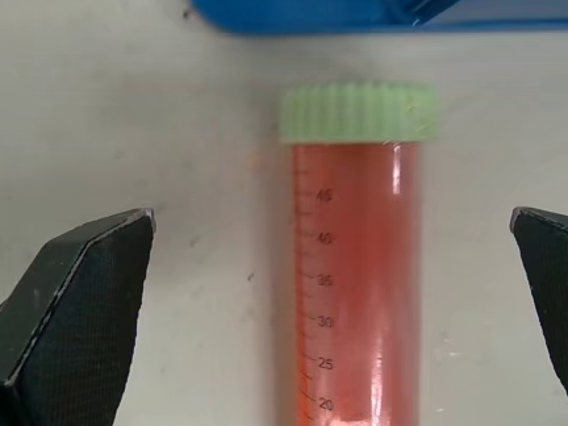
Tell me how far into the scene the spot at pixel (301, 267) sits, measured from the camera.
12.9 cm
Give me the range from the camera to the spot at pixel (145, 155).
13.0 cm
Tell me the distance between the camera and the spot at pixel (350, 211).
12.1 cm
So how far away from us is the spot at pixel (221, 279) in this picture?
13.6 cm
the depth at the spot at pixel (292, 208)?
13.7 cm
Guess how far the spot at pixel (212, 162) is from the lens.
13.2 cm
